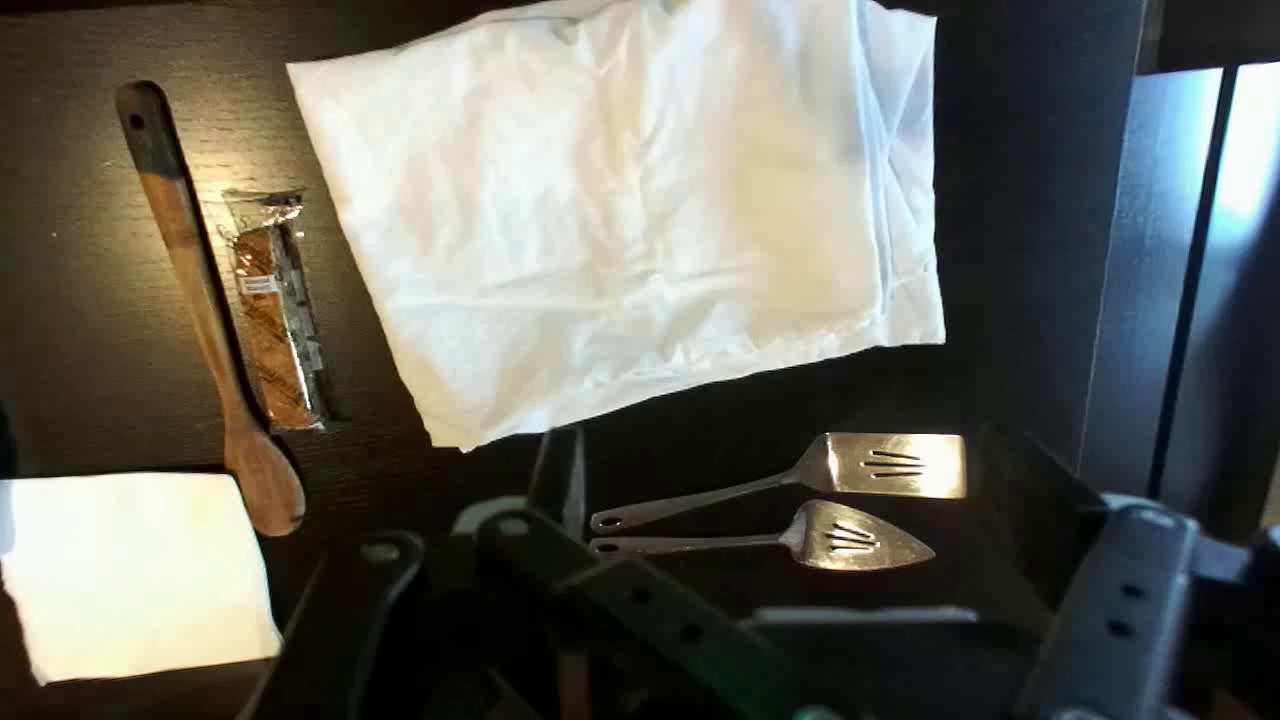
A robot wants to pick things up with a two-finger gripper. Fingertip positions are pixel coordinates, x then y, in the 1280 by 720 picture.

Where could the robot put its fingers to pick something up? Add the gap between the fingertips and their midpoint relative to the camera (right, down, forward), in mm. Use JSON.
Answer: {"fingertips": [[239, 335], [325, 327]], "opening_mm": 54, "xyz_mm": [-233, -21, 474]}

